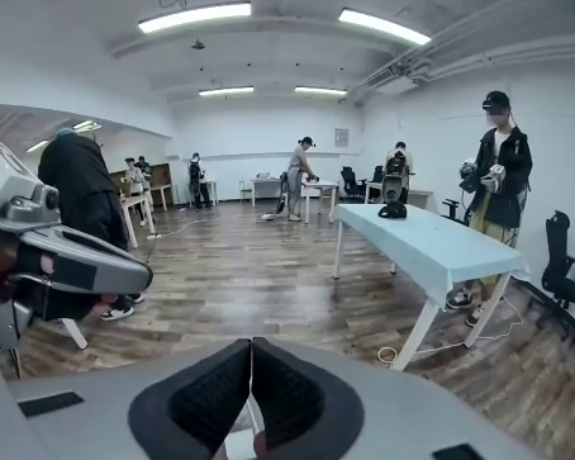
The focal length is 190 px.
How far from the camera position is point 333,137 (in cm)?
562.4

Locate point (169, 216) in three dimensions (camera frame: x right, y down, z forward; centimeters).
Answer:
(-301.5, -40.2, 433.5)

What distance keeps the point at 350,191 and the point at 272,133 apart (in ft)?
9.128

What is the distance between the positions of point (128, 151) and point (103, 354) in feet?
20.935

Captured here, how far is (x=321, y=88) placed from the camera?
4.041 metres

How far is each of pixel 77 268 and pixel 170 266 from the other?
7.757 ft

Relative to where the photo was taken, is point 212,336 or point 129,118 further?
point 129,118

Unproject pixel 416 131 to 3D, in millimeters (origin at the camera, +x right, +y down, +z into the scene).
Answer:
(2766, -2089, 3595)

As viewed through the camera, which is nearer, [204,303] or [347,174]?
[204,303]

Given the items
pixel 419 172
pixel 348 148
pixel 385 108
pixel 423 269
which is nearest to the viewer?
pixel 423 269

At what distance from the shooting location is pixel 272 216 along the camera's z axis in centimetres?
402.7

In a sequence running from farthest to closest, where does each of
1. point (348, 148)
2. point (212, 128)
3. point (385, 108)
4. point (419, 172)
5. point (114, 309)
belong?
1. point (348, 148)
2. point (212, 128)
3. point (385, 108)
4. point (419, 172)
5. point (114, 309)

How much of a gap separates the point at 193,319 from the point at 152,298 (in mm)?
570

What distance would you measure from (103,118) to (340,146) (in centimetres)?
590.8

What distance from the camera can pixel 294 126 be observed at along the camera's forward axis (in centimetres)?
535.2

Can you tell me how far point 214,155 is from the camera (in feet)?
17.261

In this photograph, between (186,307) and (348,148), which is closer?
(186,307)

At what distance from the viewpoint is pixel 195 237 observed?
2.968 metres

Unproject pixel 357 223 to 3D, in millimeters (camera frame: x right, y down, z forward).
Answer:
(529, -51, 1436)

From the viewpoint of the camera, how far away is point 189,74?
10.993 ft

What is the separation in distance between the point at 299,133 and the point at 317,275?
15.722ft

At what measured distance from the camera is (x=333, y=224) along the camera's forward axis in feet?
11.969

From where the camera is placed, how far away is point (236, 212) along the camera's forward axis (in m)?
4.507
